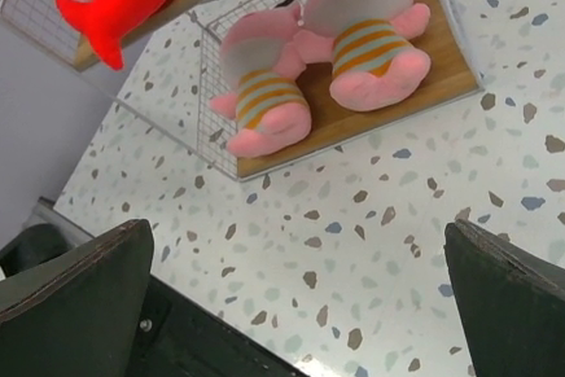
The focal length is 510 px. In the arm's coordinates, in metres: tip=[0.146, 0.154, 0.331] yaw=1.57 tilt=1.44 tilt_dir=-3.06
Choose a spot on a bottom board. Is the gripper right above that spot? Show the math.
Bottom board: at (450, 79)
Spot straight below the gripper: (520, 375)
Offset right in the image ≈ -0.006 m
Offset up in the image ≈ 0.277 m
Image right, in the arm's axes = (cos(yaw), sin(yaw)) = (cos(1.57), sin(1.57)) = (0.001, 1.000)
Image up, in the arm's axes = (-sin(yaw), cos(yaw)) = (-1.000, 0.001)
Move = offset right × image right + offset up × image up = -0.006 × (0.001, 1.000) + 0.277 × (-1.000, 0.001) = (-0.277, -0.006) m
New position = tip + move = (0.146, 0.154) + (-0.277, -0.006) = (-0.131, 0.148) m
Length of the move = √((-0.277)² + (-0.006)²) = 0.277 m
Lined up (within 0.02 m)? 0.277 ≥ 0.02, so no
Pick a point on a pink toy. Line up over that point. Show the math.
Pink toy: at (363, 17)
Spot straight below the gripper: (520, 375)
Offset right in the image ≈ -0.064 m
Offset up in the image ≈ 0.332 m
Image right, in the arm's axes = (cos(yaw), sin(yaw)) = (cos(1.57), sin(1.57)) = (0.001, 1.000)
Image up, in the arm's axes = (-sin(yaw), cos(yaw)) = (-1.000, 0.001)
Move = offset right × image right + offset up × image up = -0.064 × (0.001, 1.000) + 0.332 × (-1.000, 0.001) = (-0.332, -0.064) m
New position = tip + move = (0.146, 0.154) + (-0.332, -0.064) = (-0.186, 0.090) m
Length of the move = √((-0.332)² + (-0.064)²) = 0.338 m
Lined up before the move (within 0.02 m)? 0.338 ≥ 0.02, so no
